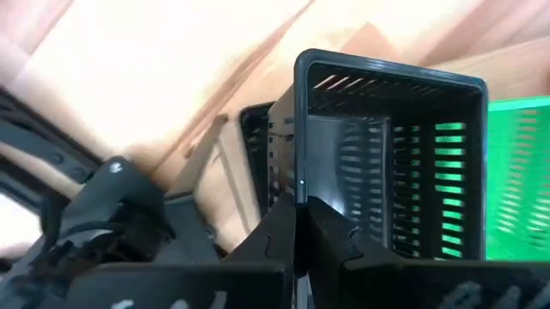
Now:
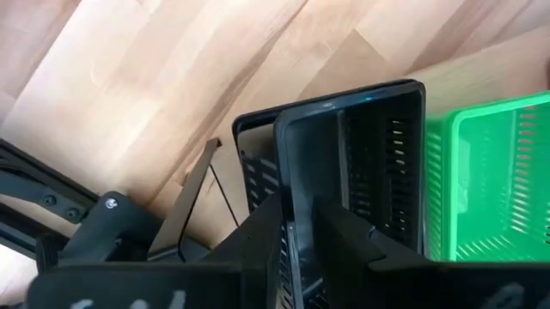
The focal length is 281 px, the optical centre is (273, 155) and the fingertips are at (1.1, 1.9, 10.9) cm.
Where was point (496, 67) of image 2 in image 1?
[502, 70]
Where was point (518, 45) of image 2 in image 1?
[525, 51]
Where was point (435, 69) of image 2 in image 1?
[445, 66]
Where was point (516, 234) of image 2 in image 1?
[504, 234]
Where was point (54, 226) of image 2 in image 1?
[56, 185]
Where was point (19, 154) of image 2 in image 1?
[27, 109]
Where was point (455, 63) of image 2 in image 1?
[463, 62]
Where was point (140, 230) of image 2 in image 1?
[142, 196]
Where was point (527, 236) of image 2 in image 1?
[514, 236]
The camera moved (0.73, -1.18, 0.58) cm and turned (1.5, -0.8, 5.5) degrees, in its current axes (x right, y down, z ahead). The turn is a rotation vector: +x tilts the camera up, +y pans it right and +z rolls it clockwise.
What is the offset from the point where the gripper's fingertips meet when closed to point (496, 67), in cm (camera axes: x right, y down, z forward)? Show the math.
Match in image 1: (502, 70)
Lens distortion: small
Without the rotation = (502, 70) rotated by (-1.5, 0.8, -5.5) degrees = (498, 55)
Shift in y = 55 - 67 = -12 px
Pixels from centre = 55 - 155 = -100 px
Depth = (focal length * move down - pixels from centre * move ahead) / shift = (281 * (-1.18) - (-100) * 0.58) / (-12) = (-331.58 - (-58)) / (-12) = -273.58 / (-12) = 22.8 cm
Right of the camera: about 18.3 cm
Down from the camera: about -7.3 cm
Offset = (right, down, depth) - fingertips = (18.3, -7.3, 22.8) - (1.1, 1.9, 10.9) = (17.2, -9.2, 11.9) cm
Between the fingers? no
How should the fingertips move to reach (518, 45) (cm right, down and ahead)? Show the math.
Match in image 1: (525, 51)
Lens distortion: small
Without the rotation = (525, 51) rotated by (-1.5, 0.8, -5.5) degrees = (519, 34)
Shift in y = 34 - 45 = -11 px
Pixels from centre = 34 - 155 = -121 px
Depth = (focal length * move down - pixels from centre * move ahead) / shift = (281 * (-1.18) - (-121) * 0.58) / (-11) = (-331.58 - (-70.18)) / (-11) = -261.4 / (-11) = 23.8 cm
Right of the camera: about 21.0 cm
Down from the camera: about -9.4 cm
Offset = (right, down, depth) - fingertips = (21.0, -9.4, 23.8) - (1.1, 1.9, 10.9) = (19.9, -11.3, 12.9) cm
Between the fingers? no
